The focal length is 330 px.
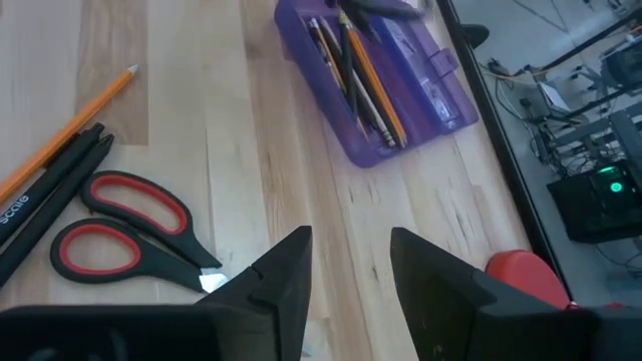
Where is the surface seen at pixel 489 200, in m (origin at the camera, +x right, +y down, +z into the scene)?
(0.235, 0.026, 0.455)

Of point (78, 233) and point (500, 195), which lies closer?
point (78, 233)

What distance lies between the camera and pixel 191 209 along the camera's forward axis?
0.795 ft

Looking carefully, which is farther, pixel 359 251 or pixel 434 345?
pixel 359 251

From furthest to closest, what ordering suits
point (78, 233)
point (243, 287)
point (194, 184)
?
point (194, 184) > point (78, 233) > point (243, 287)

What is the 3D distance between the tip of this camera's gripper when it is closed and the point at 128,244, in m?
0.170

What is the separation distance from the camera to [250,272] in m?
0.071

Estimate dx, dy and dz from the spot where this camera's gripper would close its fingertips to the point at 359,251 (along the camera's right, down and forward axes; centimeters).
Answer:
(2.5, 4.7, 19.8)

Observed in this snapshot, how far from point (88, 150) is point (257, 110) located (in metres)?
0.139

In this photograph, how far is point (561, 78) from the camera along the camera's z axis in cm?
316.8

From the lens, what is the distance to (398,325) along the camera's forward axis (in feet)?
0.982

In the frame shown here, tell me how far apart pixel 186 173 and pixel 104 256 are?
7.7 centimetres

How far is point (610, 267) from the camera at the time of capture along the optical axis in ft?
8.133

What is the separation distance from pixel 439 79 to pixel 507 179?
187 millimetres

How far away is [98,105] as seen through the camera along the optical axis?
0.230 meters

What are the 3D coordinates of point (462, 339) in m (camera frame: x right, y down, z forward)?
(0.027, 0.031, 0.063)

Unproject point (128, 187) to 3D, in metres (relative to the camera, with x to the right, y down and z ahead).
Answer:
(-0.135, 0.004, 0.226)

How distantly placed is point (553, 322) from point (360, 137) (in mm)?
283

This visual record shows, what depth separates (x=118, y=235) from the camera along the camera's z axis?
0.208 metres

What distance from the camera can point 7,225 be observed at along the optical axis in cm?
17.8

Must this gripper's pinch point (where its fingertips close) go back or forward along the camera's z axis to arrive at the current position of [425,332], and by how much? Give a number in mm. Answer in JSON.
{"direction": "back", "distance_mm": 30}

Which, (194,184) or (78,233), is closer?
(78,233)

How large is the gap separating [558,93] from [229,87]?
140.90 inches

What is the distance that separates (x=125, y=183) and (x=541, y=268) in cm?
46.7

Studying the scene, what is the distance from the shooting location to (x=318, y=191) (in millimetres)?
308

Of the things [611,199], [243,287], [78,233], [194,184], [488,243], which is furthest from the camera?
[611,199]

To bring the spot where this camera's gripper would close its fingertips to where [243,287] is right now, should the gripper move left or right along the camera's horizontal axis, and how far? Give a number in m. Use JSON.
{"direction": "left", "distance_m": 0.026}
